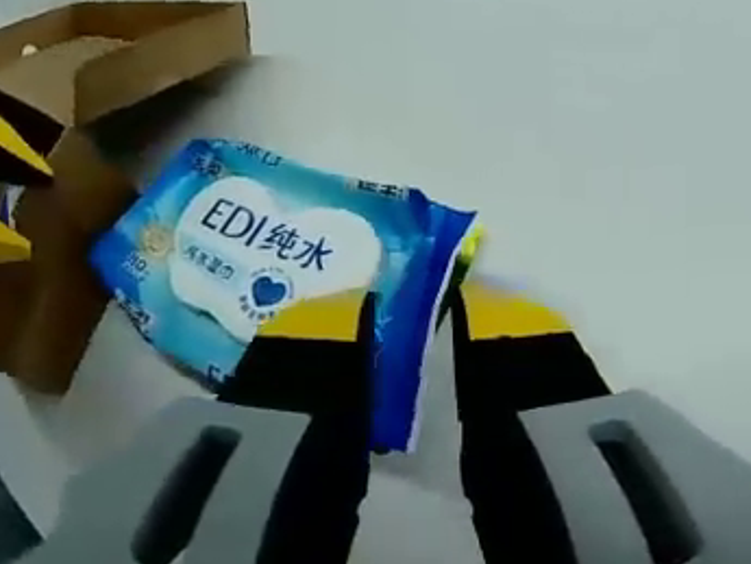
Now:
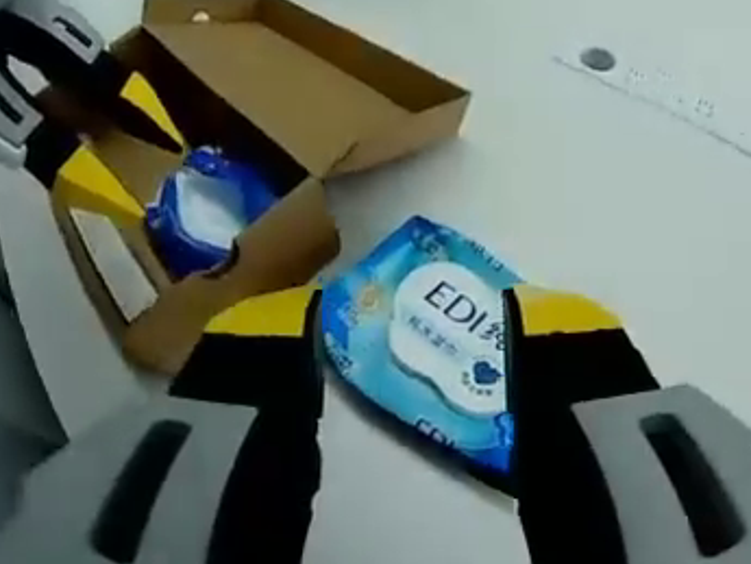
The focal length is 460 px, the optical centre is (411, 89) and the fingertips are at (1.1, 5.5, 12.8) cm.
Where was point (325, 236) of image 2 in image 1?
[113, 189]
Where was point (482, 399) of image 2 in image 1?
[264, 324]
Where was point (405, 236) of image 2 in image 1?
[185, 164]
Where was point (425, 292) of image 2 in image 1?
[202, 216]
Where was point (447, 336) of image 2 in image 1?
[223, 257]
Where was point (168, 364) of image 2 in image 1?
[18, 359]
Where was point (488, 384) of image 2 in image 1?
[271, 304]
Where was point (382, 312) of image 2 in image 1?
[165, 251]
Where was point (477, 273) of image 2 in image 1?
[257, 177]
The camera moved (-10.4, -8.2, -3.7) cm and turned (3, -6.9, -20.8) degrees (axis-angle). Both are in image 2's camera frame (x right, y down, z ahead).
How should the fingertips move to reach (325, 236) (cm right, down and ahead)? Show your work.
Same point in image 1: (113, 189)
Lens distortion: too large to triangulate
Estimated depth ≈ 28.6 cm
Right of the camera ≈ -5.6 cm
Down from the camera ≈ 9.6 cm
Offset = (right, down, depth) − fingertips = (-5.6, 9.6, 28.6) − (1.1, 5.5, 12.8) = (-6.7, 4.1, 15.8) cm
If I closed now, would that point be between the fingertips? no
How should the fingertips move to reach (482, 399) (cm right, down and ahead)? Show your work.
Same point in image 1: (264, 324)
Lens distortion: too large to triangulate
Estimated depth ≈ 19.4 cm
Right of the camera ≈ 3.6 cm
Down from the camera ≈ 15.9 cm
Offset = (right, down, depth) − fingertips = (3.6, 15.9, 19.4) − (1.1, 5.5, 12.8) = (2.5, 10.4, 6.6) cm
If I closed now, would that point be between the fingertips? no
